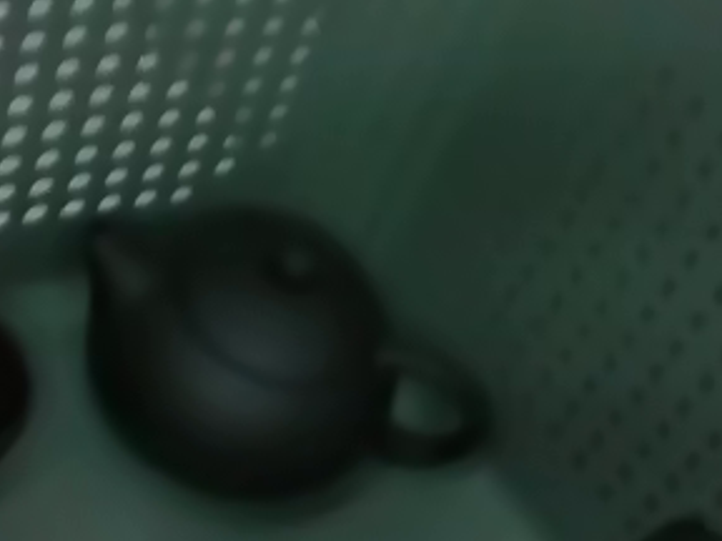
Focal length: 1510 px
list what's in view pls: A dark teapot in a green perforated container, plus parts of dark objects at the left edge and bottom right corner.
Report the depth value at the dark teapot at (241, 359). 36.6 centimeters
Work out how far the dark teapot at (241, 359) is from point (635, 349). 9.6 centimeters
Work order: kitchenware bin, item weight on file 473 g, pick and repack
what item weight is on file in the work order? The work order lists the item weight as 473 g.
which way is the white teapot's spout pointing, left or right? Left, but the teapot is black, not white.
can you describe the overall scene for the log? A dark, rounded teapot with a loop handle sits inside a greenish container with perforated walls. The image is dim and blurry, with light coming through the holes at upper left. Parts of other dark items show at the left edge and the bottom right corner.
